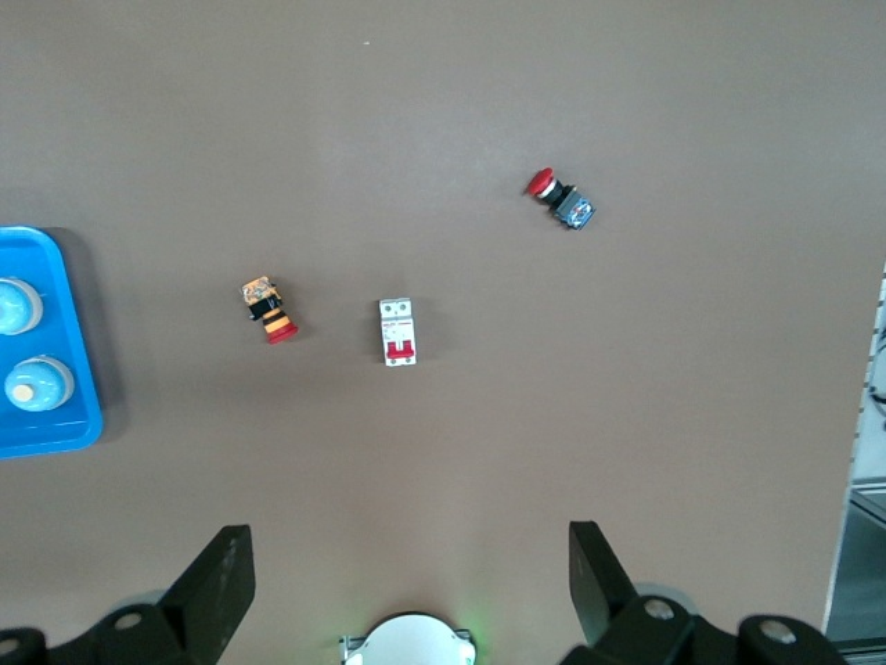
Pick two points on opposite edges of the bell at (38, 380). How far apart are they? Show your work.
Physical size ~ 6.2 cm
Endpoints: (34, 357), (45, 410)
Size in pixels = sqrt((45 - 34)**2 + (410 - 357)**2) = 54 px
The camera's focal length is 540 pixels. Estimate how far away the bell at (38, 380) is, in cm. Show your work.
Depth = focal length * physical size / size in pixels = 540 * 6.2 / 54 = 62.0 cm
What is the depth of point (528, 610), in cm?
79.5
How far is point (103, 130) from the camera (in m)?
0.586
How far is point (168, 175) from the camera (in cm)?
60.5
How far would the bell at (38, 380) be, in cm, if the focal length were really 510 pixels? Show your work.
Depth = focal length * physical size / size in pixels = 510 * 6.2 / 54 = 58.6 cm
